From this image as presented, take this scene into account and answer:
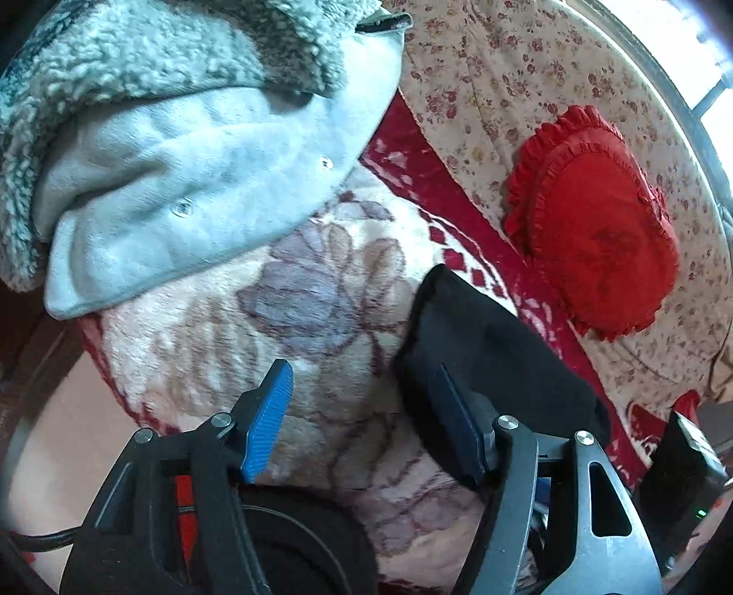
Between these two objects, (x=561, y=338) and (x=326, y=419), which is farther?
(x=561, y=338)

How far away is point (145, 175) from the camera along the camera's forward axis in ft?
0.353

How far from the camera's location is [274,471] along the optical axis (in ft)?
0.485

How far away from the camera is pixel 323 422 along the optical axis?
15.7 cm

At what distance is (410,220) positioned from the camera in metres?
0.263

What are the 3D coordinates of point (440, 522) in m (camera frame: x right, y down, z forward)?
(0.057, 0.165, 0.155)

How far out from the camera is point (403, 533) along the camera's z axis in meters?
0.149

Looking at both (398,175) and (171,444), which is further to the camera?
(398,175)

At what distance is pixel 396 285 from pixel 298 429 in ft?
0.398

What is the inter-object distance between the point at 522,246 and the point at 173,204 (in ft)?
1.601

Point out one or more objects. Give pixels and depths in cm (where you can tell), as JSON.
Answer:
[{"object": "pale grey fleece-lined garment", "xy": [183, 160], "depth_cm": 11.8}, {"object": "cream flowered blanket", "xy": [298, 298], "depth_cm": 18.2}, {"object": "black pants", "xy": [499, 338]}, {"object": "red frilled heart cushion", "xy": [595, 219], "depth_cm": 30.9}, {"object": "floral sheet", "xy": [504, 68]}]

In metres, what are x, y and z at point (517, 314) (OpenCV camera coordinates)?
(0.165, 0.015, 0.268)

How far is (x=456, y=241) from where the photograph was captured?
0.281 meters

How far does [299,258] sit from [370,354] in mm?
85

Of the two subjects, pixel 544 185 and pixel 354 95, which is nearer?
pixel 354 95

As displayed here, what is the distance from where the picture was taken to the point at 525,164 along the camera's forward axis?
14.86 inches

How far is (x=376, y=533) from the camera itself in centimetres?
15.0

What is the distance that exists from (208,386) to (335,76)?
22.7 cm
